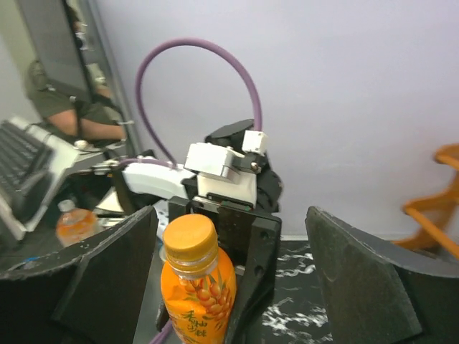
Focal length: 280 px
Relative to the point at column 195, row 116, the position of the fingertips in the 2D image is lower.
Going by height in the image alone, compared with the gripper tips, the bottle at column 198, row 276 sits lower.
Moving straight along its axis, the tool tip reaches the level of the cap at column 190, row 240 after 11 mm.
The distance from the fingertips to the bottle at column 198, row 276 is 85 mm.
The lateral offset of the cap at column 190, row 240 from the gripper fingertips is 28 mm left.
